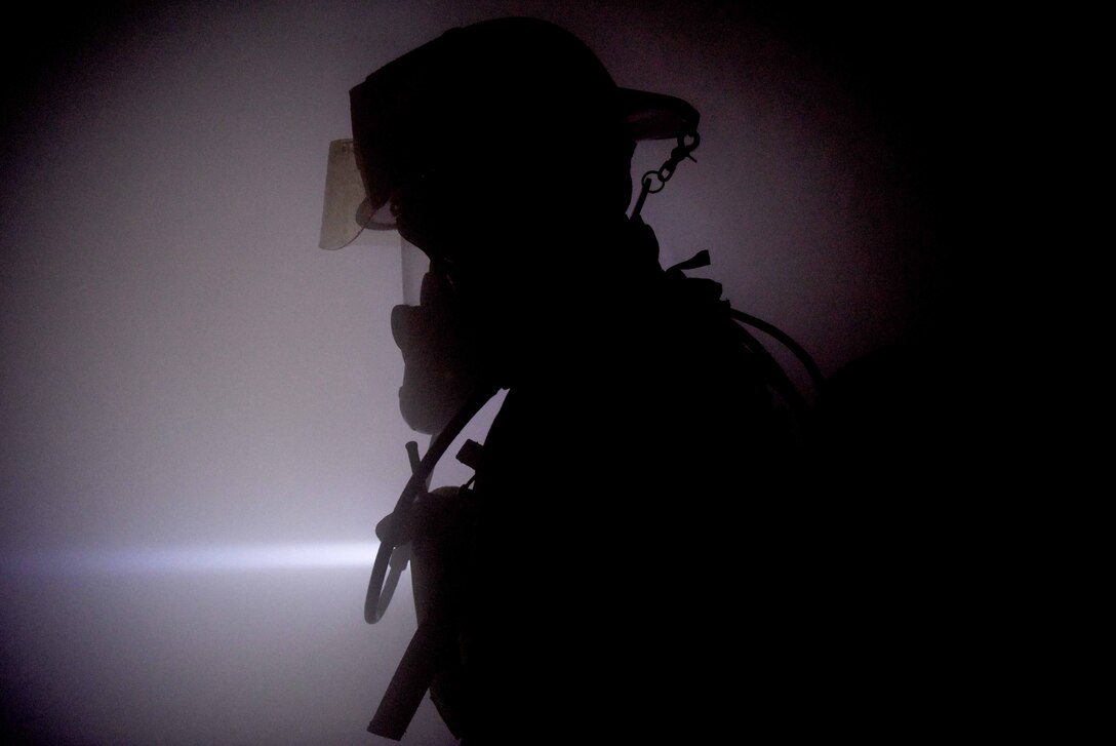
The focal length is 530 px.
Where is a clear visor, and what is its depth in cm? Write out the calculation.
Position in the image: (351, 204)
Opposite edges: (331, 142), (362, 243)
Apparent size = √((362 - 331)² + (243 - 142)²) = 106 px
Physical size ≈ 10.8 cm
Depth = focal length × physical size / apparent size = 530 × 10.8 / 106 = 54.0 cm
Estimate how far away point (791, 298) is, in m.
0.615
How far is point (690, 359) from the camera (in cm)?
35.7
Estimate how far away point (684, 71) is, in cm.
59.7
